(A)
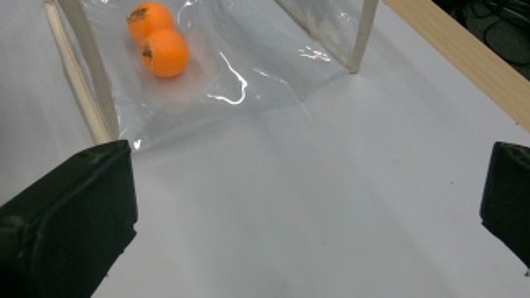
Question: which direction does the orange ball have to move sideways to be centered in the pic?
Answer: right

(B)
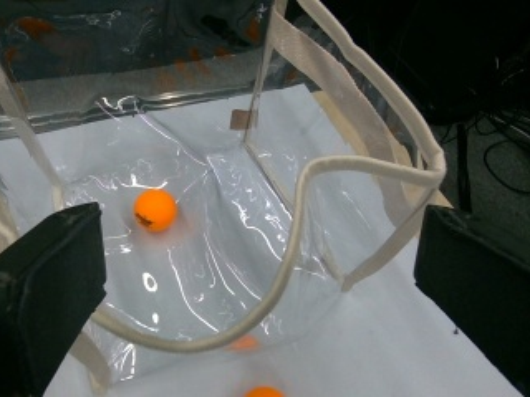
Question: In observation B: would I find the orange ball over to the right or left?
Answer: left

